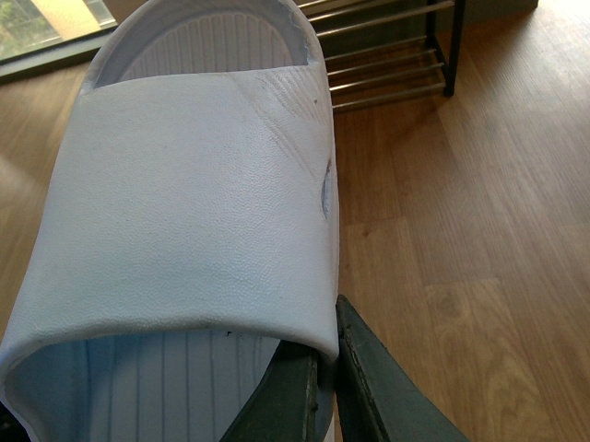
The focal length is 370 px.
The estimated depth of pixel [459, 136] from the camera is 66.3 cm.
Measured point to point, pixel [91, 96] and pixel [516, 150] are 68.2 cm apart.
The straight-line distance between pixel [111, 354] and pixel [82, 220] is 5.5 cm.
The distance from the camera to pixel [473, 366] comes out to 46.3 cm.
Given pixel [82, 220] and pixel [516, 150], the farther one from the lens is pixel [516, 150].
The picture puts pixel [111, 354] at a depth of 11.2 cm.
